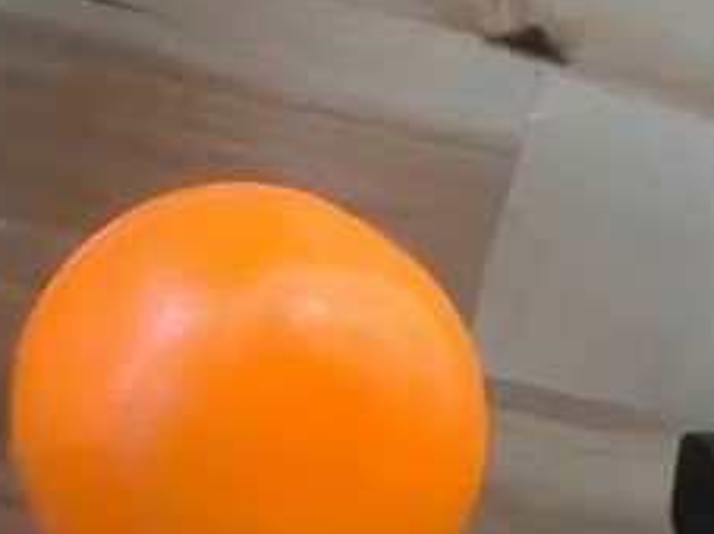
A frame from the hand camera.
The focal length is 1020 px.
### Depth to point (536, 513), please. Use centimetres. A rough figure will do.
About 16 centimetres

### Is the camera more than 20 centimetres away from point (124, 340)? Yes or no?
No

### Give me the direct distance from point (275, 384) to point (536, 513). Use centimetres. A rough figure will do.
About 7 centimetres

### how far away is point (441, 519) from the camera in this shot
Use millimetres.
About 107 millimetres

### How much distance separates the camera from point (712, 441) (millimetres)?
About 108 millimetres

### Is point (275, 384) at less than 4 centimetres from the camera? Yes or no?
No

